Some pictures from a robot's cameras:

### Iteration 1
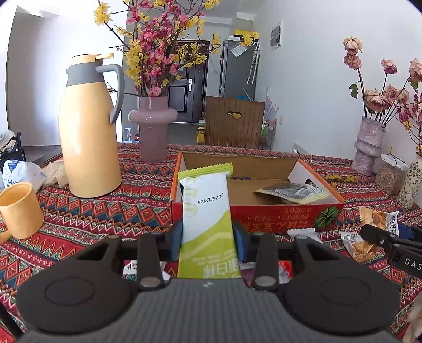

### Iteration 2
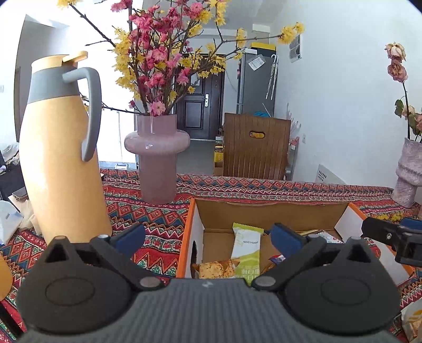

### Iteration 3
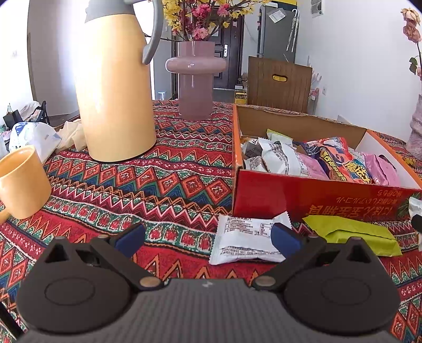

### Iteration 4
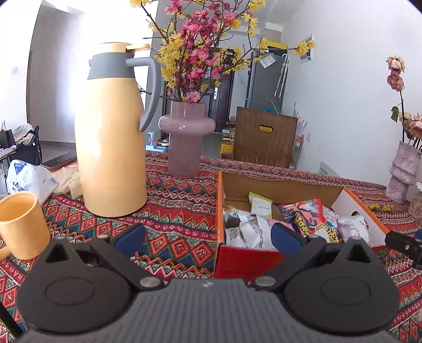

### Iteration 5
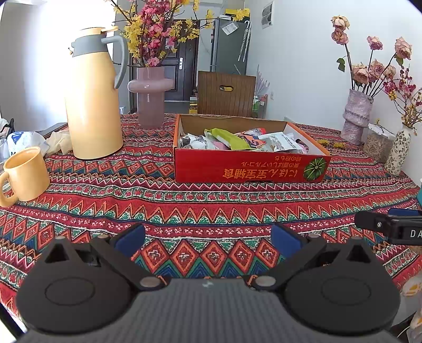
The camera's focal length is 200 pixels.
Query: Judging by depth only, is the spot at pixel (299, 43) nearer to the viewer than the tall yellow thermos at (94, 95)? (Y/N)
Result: N
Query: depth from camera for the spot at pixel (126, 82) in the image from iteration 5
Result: 2.898 meters
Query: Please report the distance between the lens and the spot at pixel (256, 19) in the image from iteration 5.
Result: 2.122 meters
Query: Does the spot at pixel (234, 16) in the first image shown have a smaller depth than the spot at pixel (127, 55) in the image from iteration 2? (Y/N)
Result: N
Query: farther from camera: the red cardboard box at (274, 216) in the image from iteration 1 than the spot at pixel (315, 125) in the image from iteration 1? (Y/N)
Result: N
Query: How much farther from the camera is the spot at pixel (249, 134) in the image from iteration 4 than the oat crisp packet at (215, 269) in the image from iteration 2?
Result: 0.980 meters
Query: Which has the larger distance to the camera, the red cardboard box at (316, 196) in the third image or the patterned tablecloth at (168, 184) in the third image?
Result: the patterned tablecloth
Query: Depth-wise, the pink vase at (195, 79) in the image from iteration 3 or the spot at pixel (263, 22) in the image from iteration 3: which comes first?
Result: the pink vase at (195, 79) in the image from iteration 3
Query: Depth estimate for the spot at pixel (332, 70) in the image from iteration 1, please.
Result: 1.005 meters
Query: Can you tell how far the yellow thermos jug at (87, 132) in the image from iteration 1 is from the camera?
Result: 0.333 meters
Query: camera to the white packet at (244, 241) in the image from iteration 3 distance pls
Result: 0.183 meters
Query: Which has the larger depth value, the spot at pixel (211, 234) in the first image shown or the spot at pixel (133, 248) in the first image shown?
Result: the spot at pixel (211, 234) in the first image shown
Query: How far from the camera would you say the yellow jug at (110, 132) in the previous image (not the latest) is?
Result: 0.281 meters
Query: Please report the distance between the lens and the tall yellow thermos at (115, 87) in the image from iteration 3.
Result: 0.251 meters
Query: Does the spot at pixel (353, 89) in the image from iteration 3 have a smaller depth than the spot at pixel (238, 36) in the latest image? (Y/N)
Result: Y
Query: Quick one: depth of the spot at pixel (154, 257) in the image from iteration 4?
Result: 0.266 meters
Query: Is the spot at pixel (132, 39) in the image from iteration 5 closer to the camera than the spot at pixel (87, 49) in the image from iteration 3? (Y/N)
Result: N
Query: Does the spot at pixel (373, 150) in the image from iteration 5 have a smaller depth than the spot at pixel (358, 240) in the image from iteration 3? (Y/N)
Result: N
